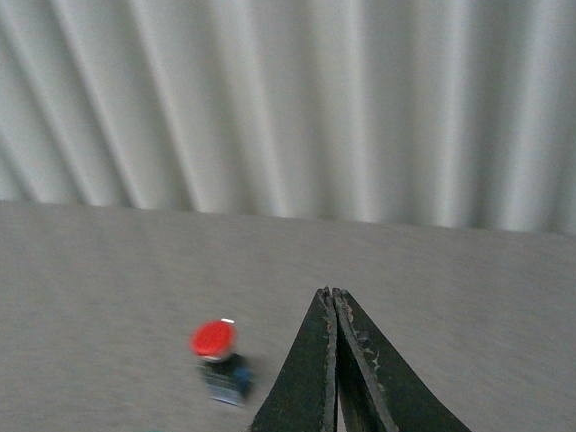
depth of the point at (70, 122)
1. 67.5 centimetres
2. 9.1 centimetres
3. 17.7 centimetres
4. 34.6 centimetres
1. 67.5 centimetres

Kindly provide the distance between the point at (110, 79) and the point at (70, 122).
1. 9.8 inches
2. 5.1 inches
2. 5.1 inches

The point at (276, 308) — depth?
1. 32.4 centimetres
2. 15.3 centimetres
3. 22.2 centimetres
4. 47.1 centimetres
4. 47.1 centimetres

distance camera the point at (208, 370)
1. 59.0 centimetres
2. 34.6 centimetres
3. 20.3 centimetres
2. 34.6 centimetres

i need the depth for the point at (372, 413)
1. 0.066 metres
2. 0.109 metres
1. 0.066 metres

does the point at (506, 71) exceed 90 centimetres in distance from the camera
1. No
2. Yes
1. No

